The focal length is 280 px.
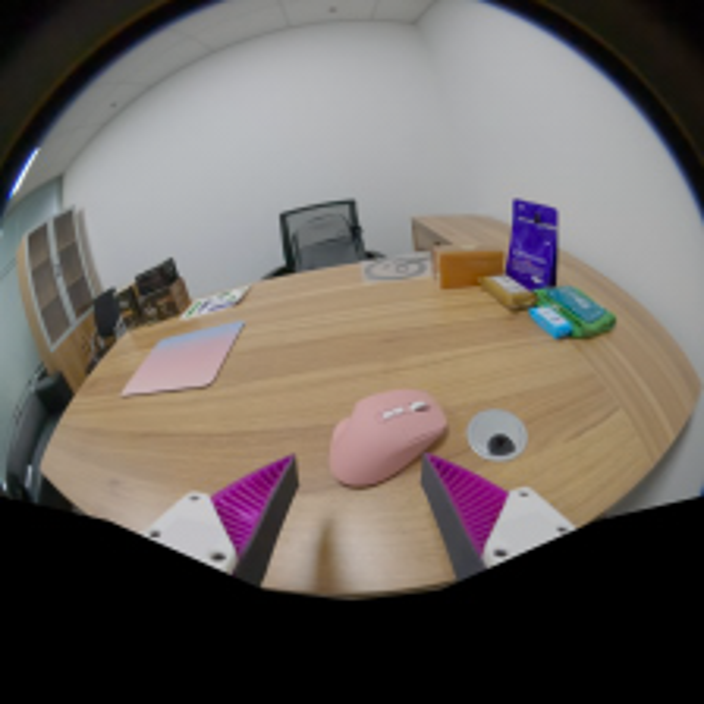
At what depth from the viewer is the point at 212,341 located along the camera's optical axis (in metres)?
0.508

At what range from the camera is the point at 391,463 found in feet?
0.741

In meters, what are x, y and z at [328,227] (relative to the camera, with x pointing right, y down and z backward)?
(-0.118, -0.608, -1.259)

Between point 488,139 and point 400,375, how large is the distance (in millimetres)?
1455

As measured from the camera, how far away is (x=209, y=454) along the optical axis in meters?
0.276

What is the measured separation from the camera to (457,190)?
1545 mm

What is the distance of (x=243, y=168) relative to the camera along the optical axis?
4.603 feet

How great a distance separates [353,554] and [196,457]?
21.6 cm

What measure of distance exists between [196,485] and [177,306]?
63.9 cm

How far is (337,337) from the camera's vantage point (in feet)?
1.456

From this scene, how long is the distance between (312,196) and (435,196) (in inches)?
32.16

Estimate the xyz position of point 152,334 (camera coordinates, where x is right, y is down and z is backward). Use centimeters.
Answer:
(-57.0, -4.7, -62.9)

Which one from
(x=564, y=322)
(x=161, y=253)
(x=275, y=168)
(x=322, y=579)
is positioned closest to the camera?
(x=322, y=579)

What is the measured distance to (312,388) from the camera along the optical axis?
13.89 inches

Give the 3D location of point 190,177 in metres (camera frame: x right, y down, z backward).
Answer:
(-1.133, -1.212, -1.360)

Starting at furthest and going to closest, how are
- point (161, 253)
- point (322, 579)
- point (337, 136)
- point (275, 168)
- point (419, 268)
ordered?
point (161, 253) → point (275, 168) → point (337, 136) → point (419, 268) → point (322, 579)

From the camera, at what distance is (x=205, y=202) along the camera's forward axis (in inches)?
59.07

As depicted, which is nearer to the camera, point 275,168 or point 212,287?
point 275,168

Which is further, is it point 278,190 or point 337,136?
point 278,190

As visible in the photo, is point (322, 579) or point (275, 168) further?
point (275, 168)

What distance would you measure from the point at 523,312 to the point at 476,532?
1.497ft

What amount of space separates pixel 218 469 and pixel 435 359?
0.996 ft

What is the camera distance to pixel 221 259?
68.75 inches
